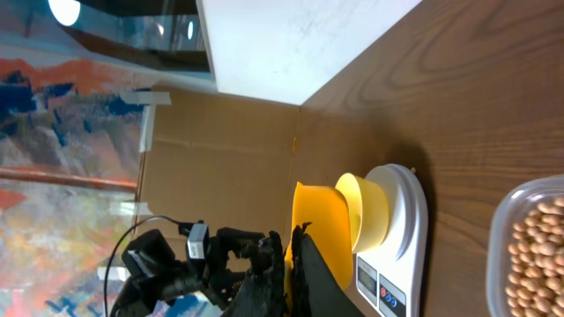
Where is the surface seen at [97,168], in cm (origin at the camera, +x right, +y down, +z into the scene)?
(-70.9, 4.6, 110.7)

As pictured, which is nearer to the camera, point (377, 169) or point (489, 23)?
point (489, 23)

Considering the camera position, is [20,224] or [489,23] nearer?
[489,23]

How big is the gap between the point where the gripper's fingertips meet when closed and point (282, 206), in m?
1.120

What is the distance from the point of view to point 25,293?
41.64 inches

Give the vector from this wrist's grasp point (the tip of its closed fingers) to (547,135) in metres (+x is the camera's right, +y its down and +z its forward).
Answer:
(0.227, -0.053, 0.144)

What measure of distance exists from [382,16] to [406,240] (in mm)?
381

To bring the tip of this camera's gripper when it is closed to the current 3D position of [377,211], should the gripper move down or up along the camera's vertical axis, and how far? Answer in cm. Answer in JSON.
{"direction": "down", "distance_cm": 3.8}

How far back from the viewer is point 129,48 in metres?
1.102

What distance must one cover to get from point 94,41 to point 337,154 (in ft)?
3.458

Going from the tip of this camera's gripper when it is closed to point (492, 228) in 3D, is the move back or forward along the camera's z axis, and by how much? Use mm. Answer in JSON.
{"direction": "forward", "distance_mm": 103}

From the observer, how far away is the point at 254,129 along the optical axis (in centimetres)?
119.5

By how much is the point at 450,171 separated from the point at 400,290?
165 millimetres

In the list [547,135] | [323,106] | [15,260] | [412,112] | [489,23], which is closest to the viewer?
[547,135]

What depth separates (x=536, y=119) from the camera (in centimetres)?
25.0

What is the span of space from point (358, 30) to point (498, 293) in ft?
1.643

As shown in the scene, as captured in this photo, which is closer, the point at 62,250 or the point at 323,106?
the point at 323,106

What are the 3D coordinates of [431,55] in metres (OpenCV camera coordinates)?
(0.216, -0.145, 0.403)

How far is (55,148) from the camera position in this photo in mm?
1091

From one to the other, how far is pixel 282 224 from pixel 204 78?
0.689 metres

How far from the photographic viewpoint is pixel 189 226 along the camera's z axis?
47.1 centimetres

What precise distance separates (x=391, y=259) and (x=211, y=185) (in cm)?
88.8

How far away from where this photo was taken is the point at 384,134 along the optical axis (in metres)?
0.501

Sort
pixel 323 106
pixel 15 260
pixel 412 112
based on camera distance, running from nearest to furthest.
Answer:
1. pixel 412 112
2. pixel 323 106
3. pixel 15 260

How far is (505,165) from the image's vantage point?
272mm

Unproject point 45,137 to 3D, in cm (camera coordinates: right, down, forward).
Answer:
(-89.9, -7.3, 108.8)

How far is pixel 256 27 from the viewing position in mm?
602
